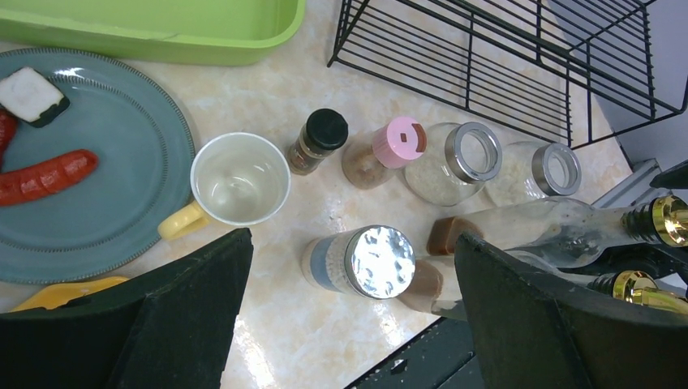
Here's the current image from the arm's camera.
**From this view, does the small spice jar at (357, 262) appear wider than 0.02 m?**
yes

**Seen in the photo, is the yellow-handled ceramic cup positioned left or right of the small spice jar at (357, 262)?**
left

**To drag the silver-lidded jar at (448, 174) across to the small spice jar at (357, 262), does it go up or down in the image?**
down

